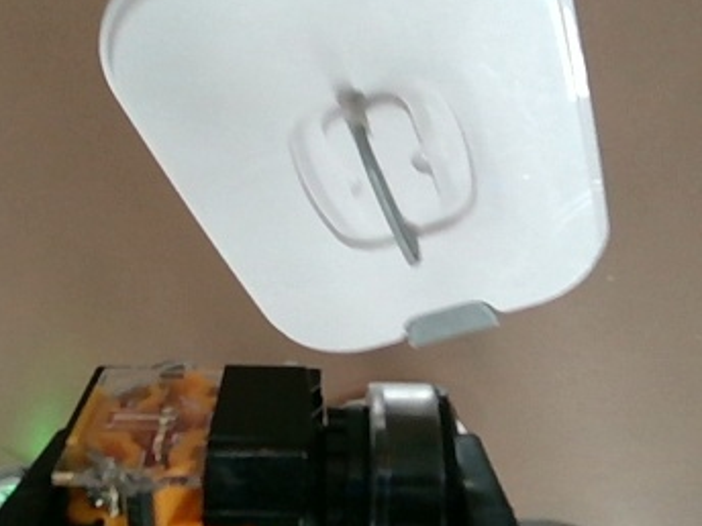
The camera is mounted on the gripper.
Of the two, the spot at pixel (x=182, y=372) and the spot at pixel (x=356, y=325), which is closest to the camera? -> the spot at pixel (x=182, y=372)
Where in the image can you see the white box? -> (x=360, y=90)
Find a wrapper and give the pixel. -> not in view
